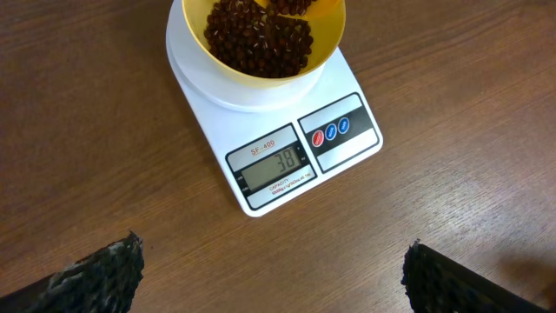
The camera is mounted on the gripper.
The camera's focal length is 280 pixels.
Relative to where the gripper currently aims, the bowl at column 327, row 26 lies 4 centimeters to the right and 7 centimeters up.
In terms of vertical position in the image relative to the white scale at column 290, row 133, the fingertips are further down.
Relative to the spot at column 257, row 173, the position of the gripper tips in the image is lower.
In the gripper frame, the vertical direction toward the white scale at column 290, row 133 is down.
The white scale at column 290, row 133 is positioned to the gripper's right.
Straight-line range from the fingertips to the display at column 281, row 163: 16 centimeters.
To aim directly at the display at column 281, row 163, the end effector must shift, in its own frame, down.
